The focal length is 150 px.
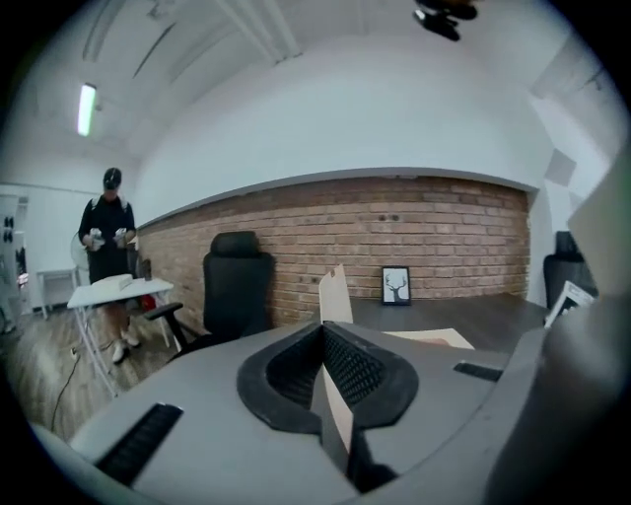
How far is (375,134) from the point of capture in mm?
625

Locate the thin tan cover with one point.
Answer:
(334, 297)

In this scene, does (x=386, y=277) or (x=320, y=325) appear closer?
(x=320, y=325)

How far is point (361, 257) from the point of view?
799 millimetres

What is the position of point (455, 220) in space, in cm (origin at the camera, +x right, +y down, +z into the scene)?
(76.3, -16.6, 64.1)

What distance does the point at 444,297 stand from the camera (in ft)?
2.175

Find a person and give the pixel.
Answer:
(109, 237)

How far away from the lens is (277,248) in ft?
3.102

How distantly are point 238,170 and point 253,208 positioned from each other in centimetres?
29.4

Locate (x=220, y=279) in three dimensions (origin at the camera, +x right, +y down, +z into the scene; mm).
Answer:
(-658, 197, 887)

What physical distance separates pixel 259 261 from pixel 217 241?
1.115 ft

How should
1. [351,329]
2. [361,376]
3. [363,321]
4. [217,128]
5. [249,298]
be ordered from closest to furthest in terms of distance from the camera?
[361,376] → [351,329] → [363,321] → [249,298] → [217,128]

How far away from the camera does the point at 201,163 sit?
101.9 centimetres

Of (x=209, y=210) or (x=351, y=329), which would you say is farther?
(x=209, y=210)

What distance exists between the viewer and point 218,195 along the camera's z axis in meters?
0.968

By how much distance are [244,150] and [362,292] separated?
1.217 metres

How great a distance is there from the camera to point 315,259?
0.874m

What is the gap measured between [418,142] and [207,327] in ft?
5.448

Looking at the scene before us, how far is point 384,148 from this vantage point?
0.617 m
